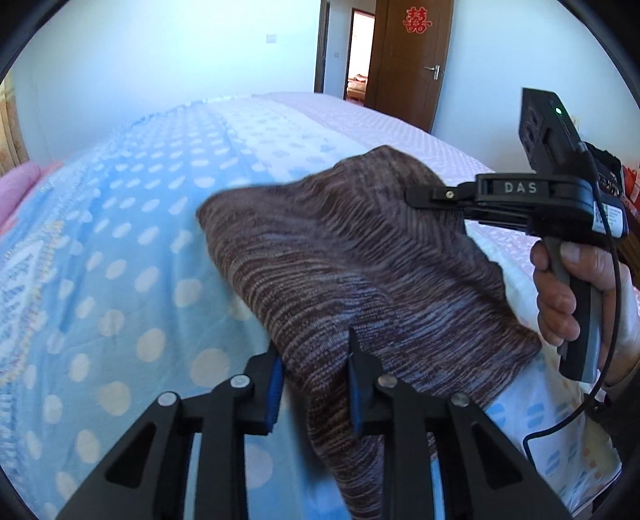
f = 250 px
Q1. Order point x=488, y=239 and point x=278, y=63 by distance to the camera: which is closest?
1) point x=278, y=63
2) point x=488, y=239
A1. 2)

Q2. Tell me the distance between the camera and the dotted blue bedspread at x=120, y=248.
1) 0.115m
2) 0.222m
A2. 2)

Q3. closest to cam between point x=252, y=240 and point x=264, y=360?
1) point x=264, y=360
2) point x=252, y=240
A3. 1)

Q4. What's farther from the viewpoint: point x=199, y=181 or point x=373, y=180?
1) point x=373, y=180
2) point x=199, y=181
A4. 2)

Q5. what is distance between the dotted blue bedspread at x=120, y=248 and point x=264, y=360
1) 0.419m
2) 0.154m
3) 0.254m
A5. 3)

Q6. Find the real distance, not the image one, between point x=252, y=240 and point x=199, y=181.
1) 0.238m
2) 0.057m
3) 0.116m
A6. 1)

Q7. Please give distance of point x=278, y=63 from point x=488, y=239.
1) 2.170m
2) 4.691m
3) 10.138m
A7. 1)

